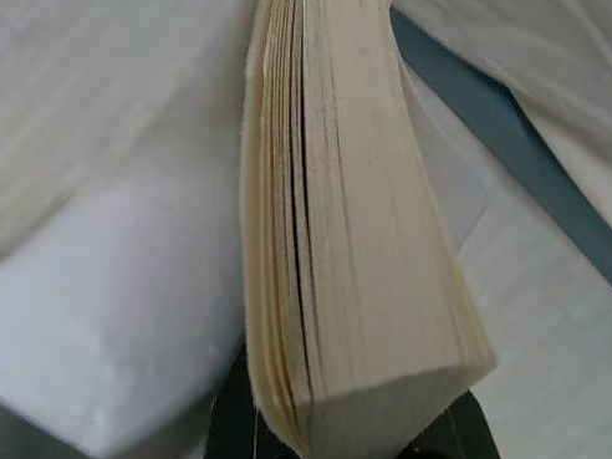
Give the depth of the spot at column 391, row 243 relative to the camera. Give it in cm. 6.6
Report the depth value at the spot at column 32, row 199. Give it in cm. 61.1
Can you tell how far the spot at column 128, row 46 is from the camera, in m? 0.606
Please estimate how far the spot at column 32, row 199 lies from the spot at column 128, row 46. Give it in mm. 223
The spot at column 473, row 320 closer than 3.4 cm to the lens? no
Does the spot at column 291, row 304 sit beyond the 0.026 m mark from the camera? yes
